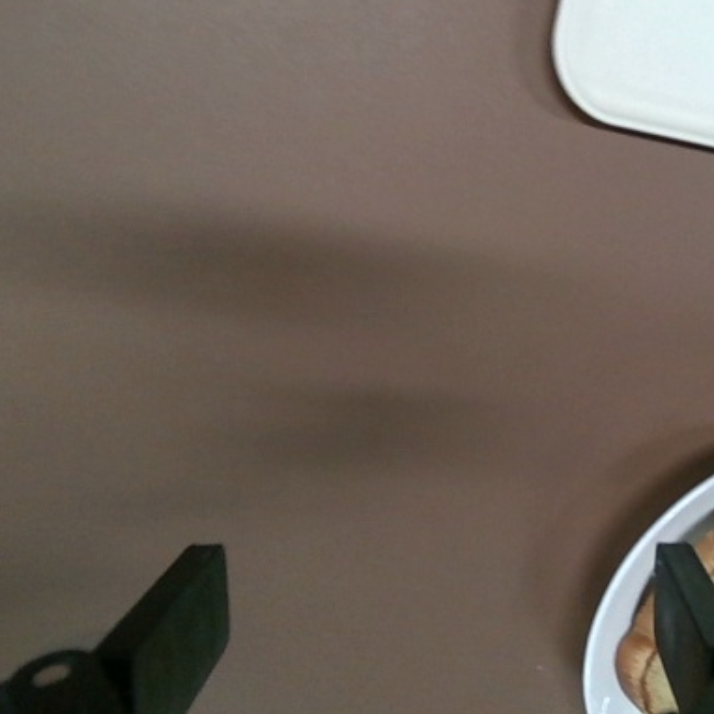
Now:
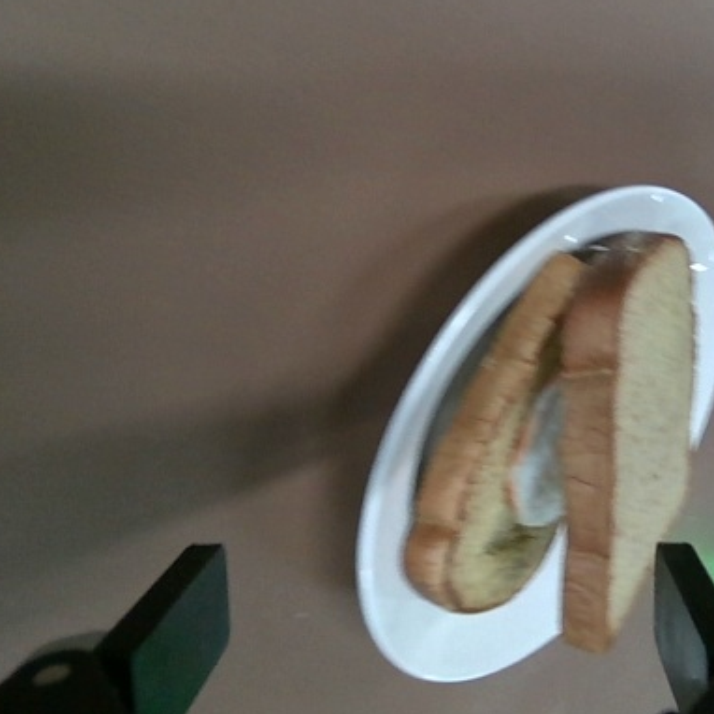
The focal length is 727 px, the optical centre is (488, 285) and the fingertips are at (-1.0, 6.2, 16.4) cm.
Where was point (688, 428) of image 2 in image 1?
out of view
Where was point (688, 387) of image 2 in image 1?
out of view
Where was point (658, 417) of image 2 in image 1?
out of view
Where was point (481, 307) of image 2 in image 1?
[706, 495]
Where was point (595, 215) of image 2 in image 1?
out of view
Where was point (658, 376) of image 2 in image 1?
out of view
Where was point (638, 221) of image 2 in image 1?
out of view
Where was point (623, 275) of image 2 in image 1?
out of view
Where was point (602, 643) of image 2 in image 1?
out of view
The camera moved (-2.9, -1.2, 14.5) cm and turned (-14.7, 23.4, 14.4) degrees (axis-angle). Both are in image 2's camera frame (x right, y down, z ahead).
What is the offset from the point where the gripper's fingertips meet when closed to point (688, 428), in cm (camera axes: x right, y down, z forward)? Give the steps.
Match in image 1: out of view, so can't triangulate
Depth ≈ 30.9 cm
Right of the camera = (x − centre x) × depth ÷ focal length = (688 − 488) × 30.9 ÷ 727 = 8.5 cm
Down from the camera = (y − centre y) × depth ÷ focal length = (428 − 285) × 30.9 ÷ 727 = 6.1 cm
Offset = (right, down, depth) − fingertips = (8.5, 6.1, 30.9) − (-1.0, 6.2, 16.4) = (9.5, -0.1, 14.5) cm
Between the fingers? no
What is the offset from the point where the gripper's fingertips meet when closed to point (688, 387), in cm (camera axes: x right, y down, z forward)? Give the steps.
Match in image 1: out of view, so can't triangulate
Depth ≈ 30.3 cm
Right of the camera = (x − centre x) × depth ÷ focal length = (688 − 488) × 30.3 ÷ 727 = 8.3 cm
Down from the camera = (y − centre y) × depth ÷ focal length = (387 − 285) × 30.3 ÷ 727 = 4.3 cm
Offset = (right, down, depth) − fingertips = (8.3, 4.3, 30.3) − (-1.0, 6.2, 16.4) = (9.3, -1.9, 13.9) cm
Between the fingers? no
